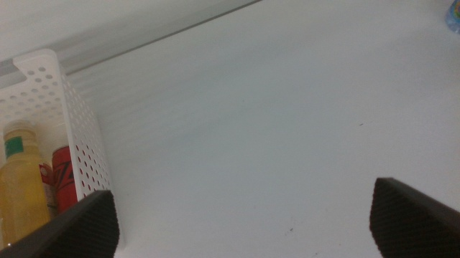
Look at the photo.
Say the yellow juice bottle at pixel (21, 190) is blown leftward. Does it drift toward the middle or the edge of the image?
Answer:
The edge
With respect to the yellow juice bottle at pixel (21, 190), does a leftward slide of the gripper in the camera image move it away from it or toward it?
Answer:
Toward it
